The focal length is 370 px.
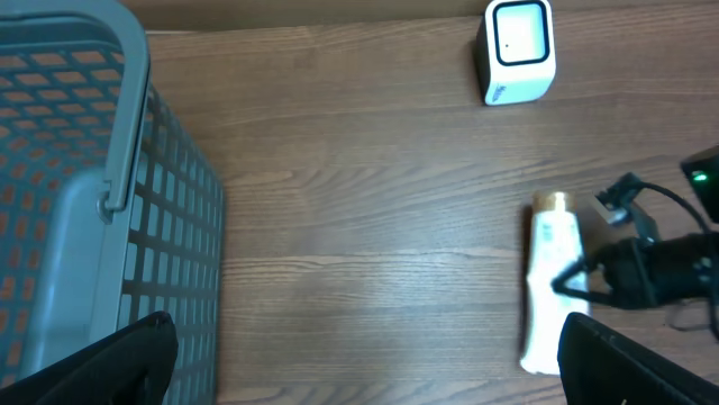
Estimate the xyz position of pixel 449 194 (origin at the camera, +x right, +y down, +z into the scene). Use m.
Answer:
(0.123, -0.014, 0.508)

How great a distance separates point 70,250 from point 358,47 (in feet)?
1.667

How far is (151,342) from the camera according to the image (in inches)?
3.38

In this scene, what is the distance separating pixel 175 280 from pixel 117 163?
5.53 inches

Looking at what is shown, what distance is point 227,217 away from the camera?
20.22 inches

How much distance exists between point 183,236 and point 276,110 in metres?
0.268

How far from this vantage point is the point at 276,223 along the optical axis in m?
0.508

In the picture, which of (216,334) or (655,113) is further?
(655,113)

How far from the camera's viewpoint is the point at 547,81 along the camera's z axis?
49.3 centimetres

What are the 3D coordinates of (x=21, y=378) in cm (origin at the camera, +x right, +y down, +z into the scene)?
(-41.3, 21.2, 44.1)

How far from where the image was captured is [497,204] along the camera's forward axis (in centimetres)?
50.1

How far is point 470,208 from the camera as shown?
0.501 m

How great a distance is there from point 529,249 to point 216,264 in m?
0.408

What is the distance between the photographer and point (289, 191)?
0.520 m

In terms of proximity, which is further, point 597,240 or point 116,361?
point 597,240

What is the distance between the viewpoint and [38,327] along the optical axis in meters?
0.460

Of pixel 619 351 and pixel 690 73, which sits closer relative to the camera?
pixel 619 351

